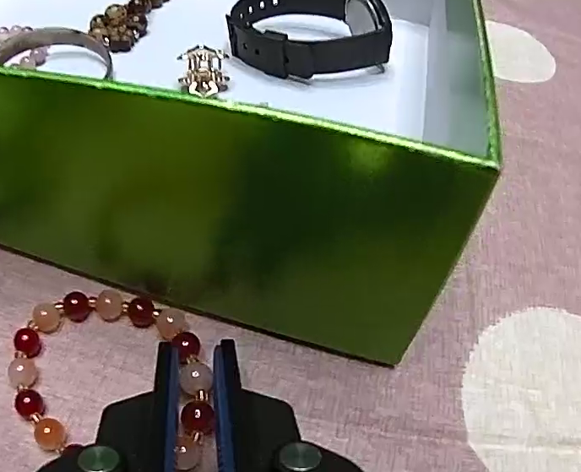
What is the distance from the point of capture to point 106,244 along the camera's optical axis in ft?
0.424

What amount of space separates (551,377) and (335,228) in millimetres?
93

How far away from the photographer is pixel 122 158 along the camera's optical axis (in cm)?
10.2

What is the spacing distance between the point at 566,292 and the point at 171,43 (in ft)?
0.662

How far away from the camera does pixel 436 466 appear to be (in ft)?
0.402

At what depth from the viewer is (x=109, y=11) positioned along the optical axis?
0.237 metres

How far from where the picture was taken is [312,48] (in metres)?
0.205

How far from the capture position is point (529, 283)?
6.38 inches

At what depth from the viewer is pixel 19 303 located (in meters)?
0.140

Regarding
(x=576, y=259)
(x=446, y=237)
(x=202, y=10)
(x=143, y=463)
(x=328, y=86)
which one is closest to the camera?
(x=143, y=463)

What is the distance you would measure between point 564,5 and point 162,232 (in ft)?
1.182

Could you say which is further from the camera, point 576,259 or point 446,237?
point 576,259

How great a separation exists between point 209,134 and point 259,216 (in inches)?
0.85

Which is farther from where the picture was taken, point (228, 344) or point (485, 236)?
point (485, 236)

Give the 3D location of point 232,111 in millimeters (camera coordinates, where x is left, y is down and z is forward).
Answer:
(9, -21, 86)

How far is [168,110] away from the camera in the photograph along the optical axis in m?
0.089

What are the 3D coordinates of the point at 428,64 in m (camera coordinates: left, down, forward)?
(-0.068, -0.080, 0.232)

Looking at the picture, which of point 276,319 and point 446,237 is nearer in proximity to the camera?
point 446,237

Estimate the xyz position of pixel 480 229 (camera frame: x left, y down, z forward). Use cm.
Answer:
(-6.7, -0.2, 17.5)

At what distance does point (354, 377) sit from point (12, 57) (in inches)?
8.12

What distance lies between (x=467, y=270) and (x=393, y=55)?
0.406 feet

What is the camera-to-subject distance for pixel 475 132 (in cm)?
9.8

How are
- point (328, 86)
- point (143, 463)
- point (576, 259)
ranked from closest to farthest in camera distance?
point (143, 463) < point (576, 259) < point (328, 86)
